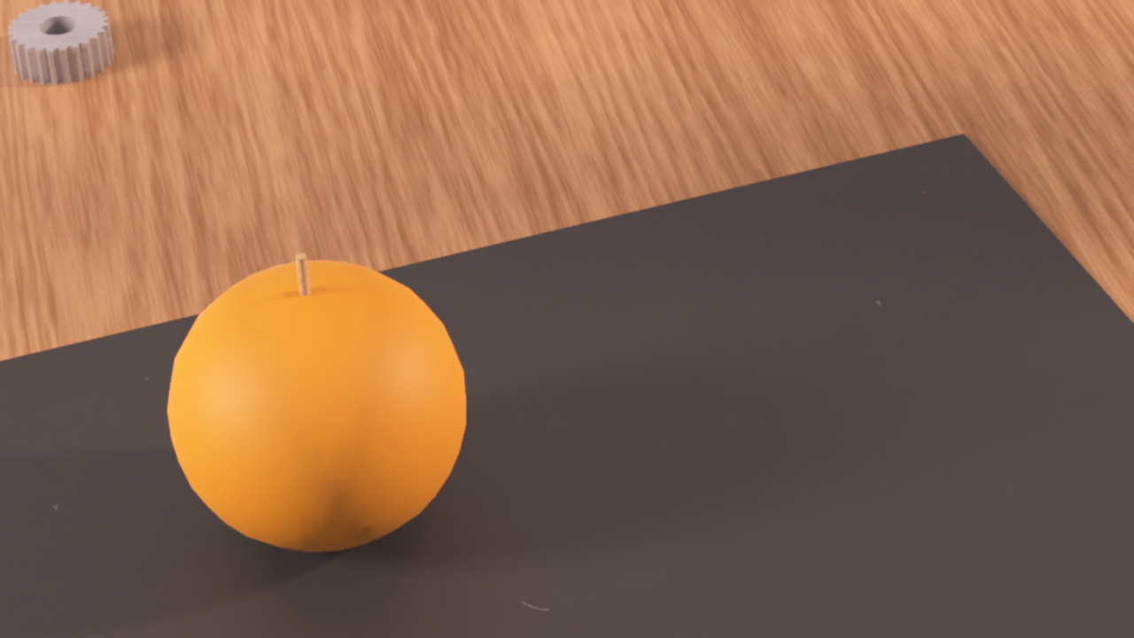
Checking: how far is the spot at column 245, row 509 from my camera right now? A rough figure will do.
Looks like 72 cm.
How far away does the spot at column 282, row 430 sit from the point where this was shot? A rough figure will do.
About 71 cm.
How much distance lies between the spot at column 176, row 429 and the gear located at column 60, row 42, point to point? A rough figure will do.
About 24 cm, straight-line.
